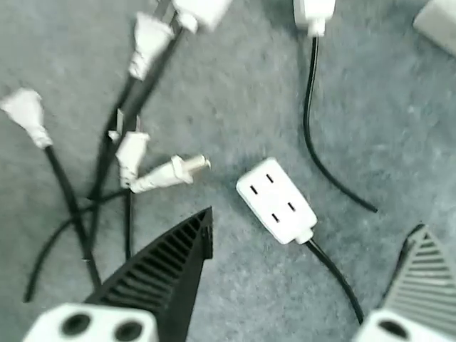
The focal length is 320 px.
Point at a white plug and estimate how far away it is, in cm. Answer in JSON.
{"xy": [266, 189], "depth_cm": 19.4}
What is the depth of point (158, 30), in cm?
21.4
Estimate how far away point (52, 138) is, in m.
0.23
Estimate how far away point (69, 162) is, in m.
0.23
